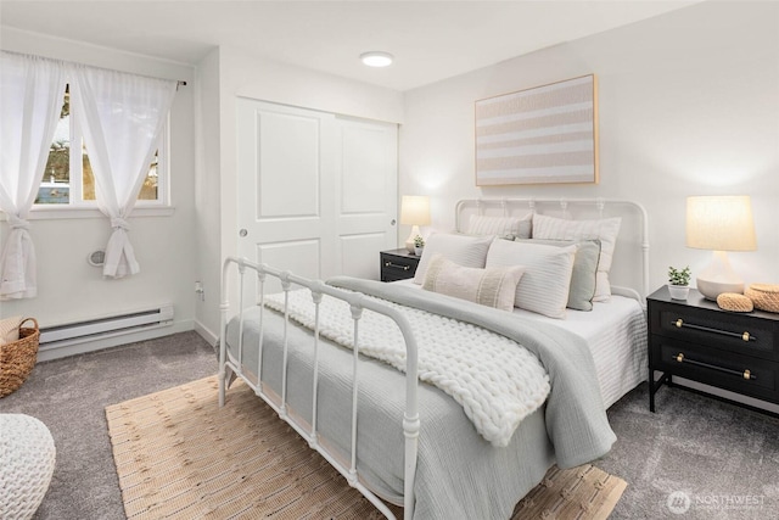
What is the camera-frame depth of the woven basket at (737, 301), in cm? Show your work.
Opposite edges: (716, 301), (753, 304)
Physical span across the view ~ 18.4 cm
Span in the image = sqrt((753 - 716)**2 + (304 - 301)**2) = 37 px
Focal length ~ 410 px
Distance = focal length * physical span / span in the image = 410 * 18.4 / 37 = 203.9 cm
